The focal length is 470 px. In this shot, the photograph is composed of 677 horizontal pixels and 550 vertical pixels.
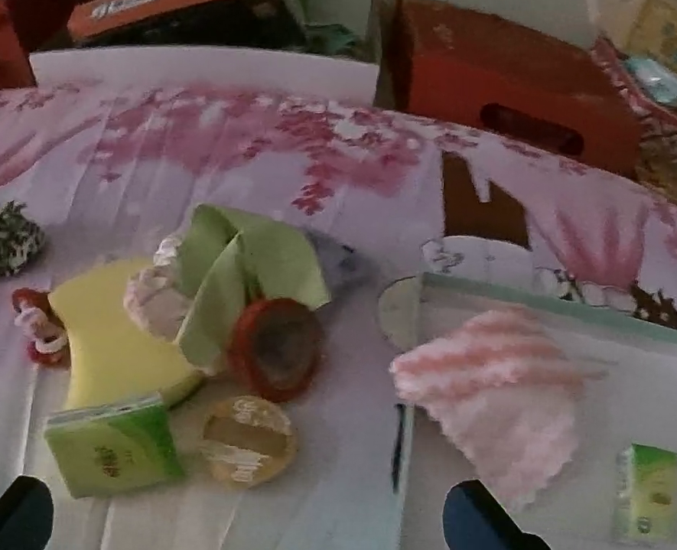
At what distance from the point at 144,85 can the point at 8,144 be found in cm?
16.2

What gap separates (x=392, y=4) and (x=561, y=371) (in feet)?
2.073

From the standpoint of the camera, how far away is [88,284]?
0.256 metres

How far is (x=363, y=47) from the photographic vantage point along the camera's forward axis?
60.8 centimetres

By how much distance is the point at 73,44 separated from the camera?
0.434 metres

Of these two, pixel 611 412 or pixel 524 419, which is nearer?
pixel 524 419

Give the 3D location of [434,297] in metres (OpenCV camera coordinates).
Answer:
(0.065, 0.014, 0.314)

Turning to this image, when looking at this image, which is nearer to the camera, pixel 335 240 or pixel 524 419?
pixel 524 419

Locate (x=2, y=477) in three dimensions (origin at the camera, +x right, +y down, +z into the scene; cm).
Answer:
(-18.9, 11.3, 20.0)

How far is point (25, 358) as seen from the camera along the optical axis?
0.248m

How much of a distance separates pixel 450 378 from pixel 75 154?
363 mm

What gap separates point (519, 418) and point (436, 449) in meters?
0.052

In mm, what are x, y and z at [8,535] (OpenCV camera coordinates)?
(-64, 51, 65)

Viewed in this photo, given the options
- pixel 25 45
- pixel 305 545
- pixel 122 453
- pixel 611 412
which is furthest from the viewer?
pixel 25 45

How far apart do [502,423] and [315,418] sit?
10.9cm

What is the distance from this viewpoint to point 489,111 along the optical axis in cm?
52.7

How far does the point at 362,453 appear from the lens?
253 mm

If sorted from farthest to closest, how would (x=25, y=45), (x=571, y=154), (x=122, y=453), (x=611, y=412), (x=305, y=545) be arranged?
(x=571, y=154)
(x=25, y=45)
(x=611, y=412)
(x=305, y=545)
(x=122, y=453)

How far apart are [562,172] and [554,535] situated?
0.359 metres

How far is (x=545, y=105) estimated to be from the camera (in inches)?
20.34

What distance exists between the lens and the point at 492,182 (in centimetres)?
42.4

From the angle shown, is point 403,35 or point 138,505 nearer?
point 138,505

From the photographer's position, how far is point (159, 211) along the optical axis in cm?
34.1
